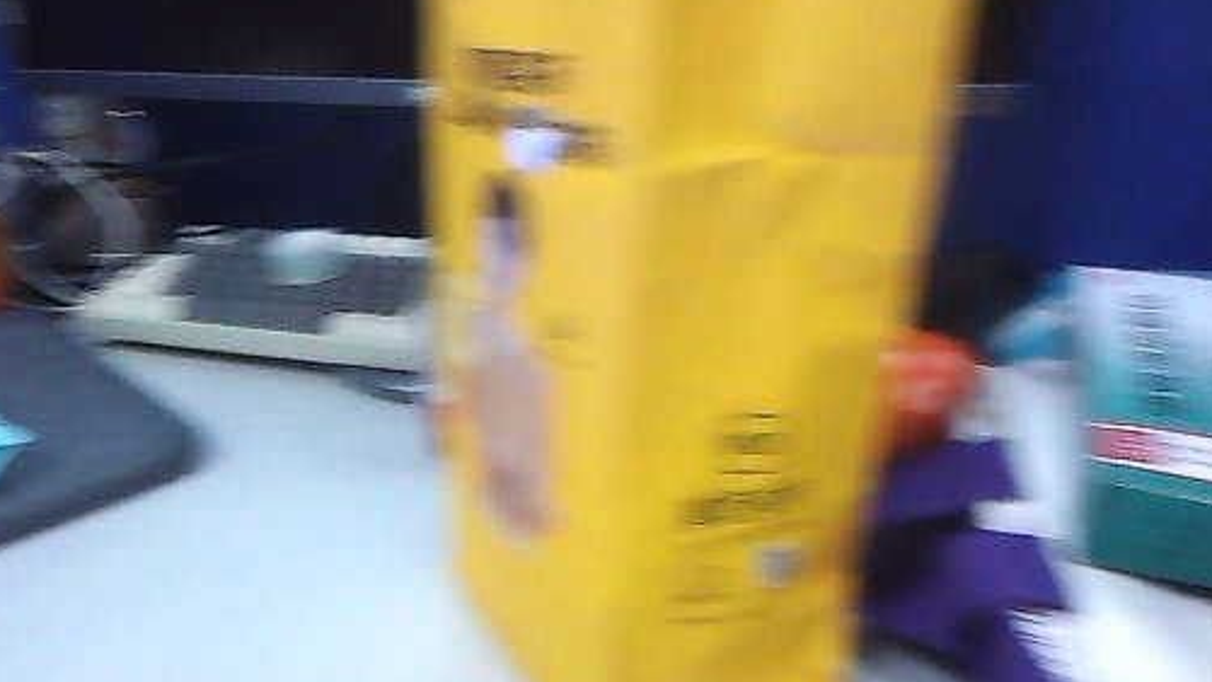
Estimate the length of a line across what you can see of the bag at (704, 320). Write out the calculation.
True size ≈ 17.8 cm
Opposite edges: (439, 320), (903, 320)
Apparent size = 903 - 439 = 464 px
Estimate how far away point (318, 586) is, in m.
0.493
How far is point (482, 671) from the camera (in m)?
0.434
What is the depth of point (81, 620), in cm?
47.5
